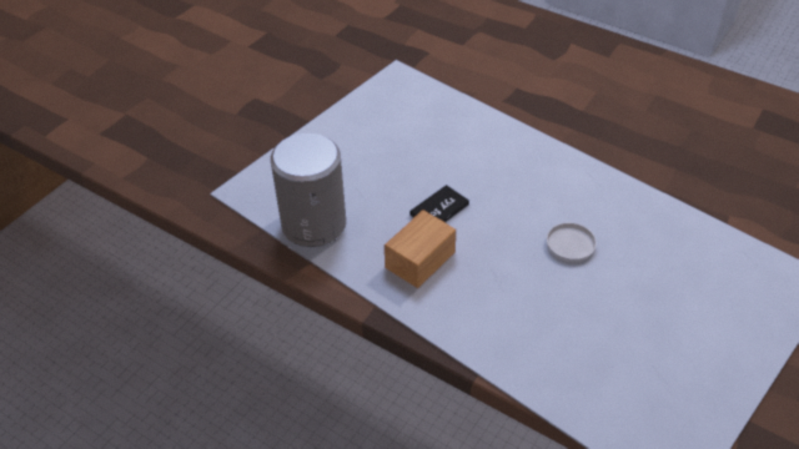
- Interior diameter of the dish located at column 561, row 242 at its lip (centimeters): 5.2 cm
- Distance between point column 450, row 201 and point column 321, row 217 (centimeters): 15.9 cm
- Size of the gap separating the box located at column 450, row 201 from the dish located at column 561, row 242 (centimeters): 9.9 cm
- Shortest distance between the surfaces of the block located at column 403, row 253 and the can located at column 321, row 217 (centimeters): 6.7 cm
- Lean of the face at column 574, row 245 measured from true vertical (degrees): 90°
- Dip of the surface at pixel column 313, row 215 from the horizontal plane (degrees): 90°
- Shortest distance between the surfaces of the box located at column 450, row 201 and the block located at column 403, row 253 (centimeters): 0.8 cm
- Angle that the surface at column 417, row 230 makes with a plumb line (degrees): 90°
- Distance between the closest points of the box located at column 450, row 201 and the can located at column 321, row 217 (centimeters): 7.3 cm
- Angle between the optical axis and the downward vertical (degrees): 43°
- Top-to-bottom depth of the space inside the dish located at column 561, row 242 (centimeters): 0.7 cm
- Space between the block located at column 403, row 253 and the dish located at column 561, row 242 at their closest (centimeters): 10.1 cm
